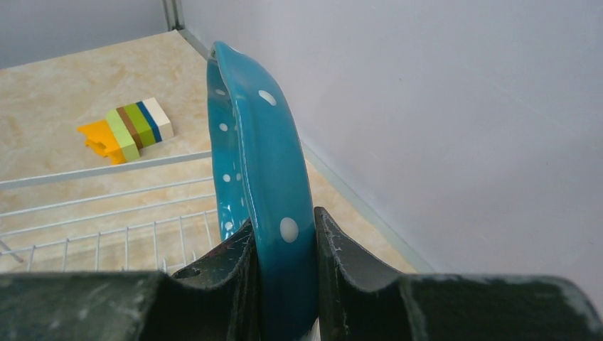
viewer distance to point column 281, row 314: 0.107 m
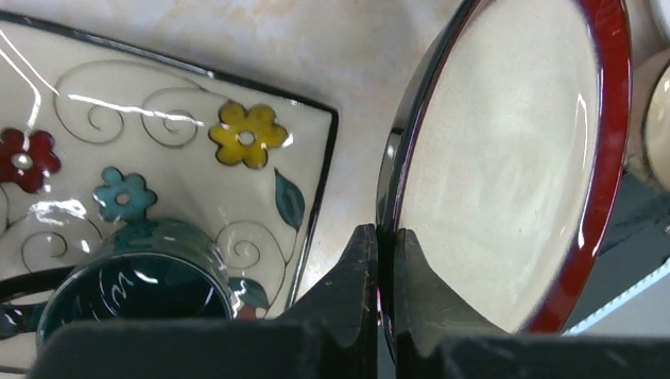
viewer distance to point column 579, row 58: 0.206 m
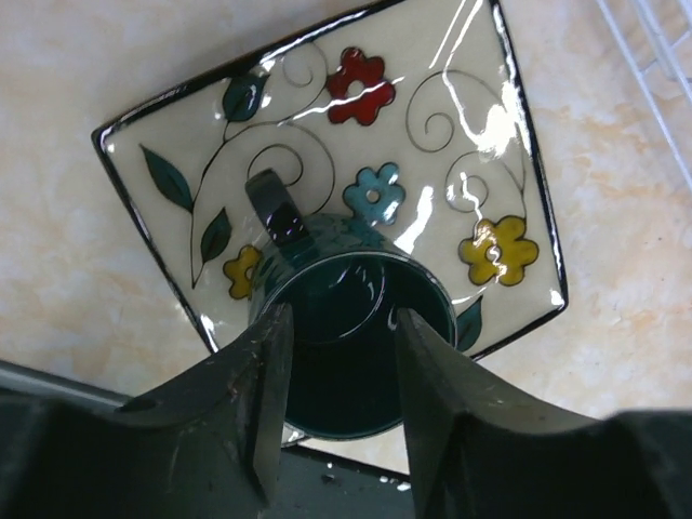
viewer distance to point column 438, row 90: 0.250 m
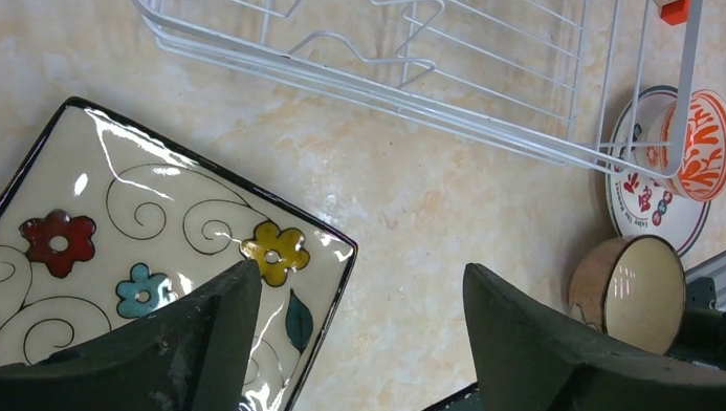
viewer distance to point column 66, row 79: 0.271 m
